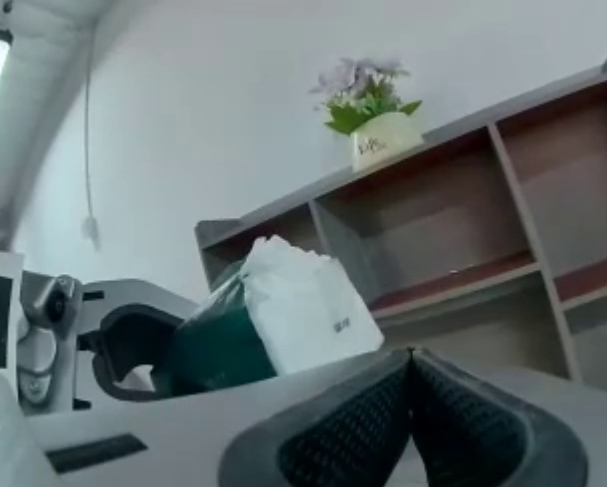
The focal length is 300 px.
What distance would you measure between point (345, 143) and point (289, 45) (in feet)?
1.027

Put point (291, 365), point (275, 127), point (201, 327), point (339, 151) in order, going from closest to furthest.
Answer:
point (291, 365) → point (201, 327) → point (339, 151) → point (275, 127)

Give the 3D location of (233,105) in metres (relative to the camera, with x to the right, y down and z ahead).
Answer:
(-0.201, -0.355, 0.787)

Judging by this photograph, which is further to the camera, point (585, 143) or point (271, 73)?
point (271, 73)

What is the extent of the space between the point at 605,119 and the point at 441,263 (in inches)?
15.72

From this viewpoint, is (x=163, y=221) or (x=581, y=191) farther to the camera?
(x=163, y=221)

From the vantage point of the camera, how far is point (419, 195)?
522 mm

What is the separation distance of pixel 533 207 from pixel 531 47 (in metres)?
0.300

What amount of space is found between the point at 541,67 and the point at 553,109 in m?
0.131

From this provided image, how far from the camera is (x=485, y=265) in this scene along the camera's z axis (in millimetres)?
441

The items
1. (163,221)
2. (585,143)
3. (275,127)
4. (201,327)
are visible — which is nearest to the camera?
(201,327)

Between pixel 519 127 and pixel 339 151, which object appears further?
pixel 339 151

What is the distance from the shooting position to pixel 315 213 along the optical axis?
0.516m

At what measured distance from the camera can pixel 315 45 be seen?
62.7 cm

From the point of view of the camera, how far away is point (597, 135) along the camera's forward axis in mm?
317

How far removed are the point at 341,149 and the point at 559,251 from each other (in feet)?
1.526

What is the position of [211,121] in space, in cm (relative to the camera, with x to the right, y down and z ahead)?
(-27.0, -32.9, 84.2)

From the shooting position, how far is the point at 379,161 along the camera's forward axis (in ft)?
1.455

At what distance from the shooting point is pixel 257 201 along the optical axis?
75.2 cm

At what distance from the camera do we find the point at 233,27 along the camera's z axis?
0.790 m

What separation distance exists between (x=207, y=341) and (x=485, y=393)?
0.151 metres

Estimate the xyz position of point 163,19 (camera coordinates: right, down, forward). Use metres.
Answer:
(-0.613, -0.826, 1.038)

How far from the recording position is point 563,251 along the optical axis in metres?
0.379
